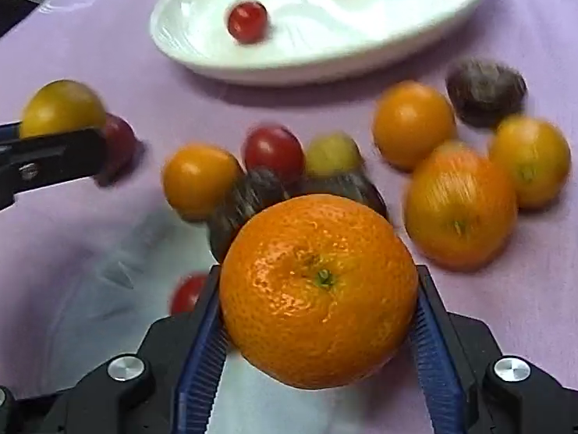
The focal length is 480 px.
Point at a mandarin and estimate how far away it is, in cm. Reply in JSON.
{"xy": [319, 289], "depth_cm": 9.3}
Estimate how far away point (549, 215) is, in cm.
19.0
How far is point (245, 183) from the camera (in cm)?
19.3
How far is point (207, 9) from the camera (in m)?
0.39
